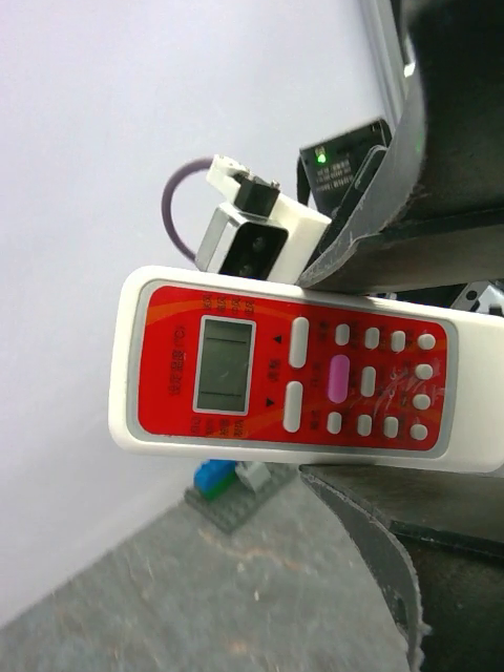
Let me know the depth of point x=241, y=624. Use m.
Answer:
0.446 m
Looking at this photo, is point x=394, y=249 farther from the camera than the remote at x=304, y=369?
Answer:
no
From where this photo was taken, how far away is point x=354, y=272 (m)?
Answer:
0.121 m
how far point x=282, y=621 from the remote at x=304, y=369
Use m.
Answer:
0.406 m
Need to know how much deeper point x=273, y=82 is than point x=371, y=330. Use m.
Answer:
0.551 m
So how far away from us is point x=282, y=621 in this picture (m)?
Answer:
0.432 m
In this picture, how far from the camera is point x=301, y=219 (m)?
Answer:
0.263 m
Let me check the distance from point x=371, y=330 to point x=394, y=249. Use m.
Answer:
0.046 m
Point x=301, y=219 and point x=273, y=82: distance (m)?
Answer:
0.525 m
